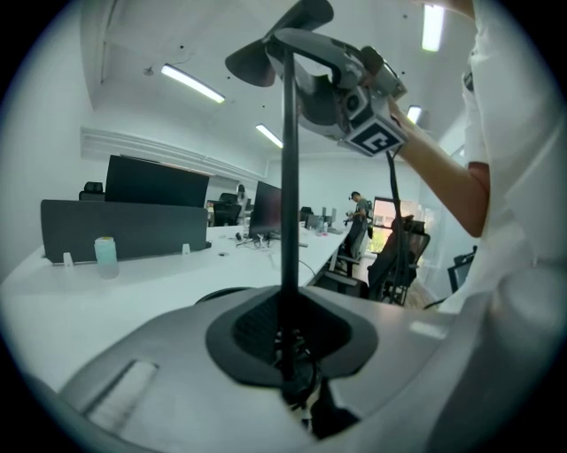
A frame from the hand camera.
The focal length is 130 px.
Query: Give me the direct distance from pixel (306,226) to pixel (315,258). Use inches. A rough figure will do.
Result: Straight line: 50 inches.
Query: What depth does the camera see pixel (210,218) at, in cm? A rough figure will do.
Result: Somewhere near 308 centimeters.
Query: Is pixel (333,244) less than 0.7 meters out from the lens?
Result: No.
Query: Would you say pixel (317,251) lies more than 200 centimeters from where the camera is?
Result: No.
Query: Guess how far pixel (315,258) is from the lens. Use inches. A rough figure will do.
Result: 35 inches.
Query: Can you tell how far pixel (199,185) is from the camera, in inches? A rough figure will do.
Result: 32 inches from the camera.
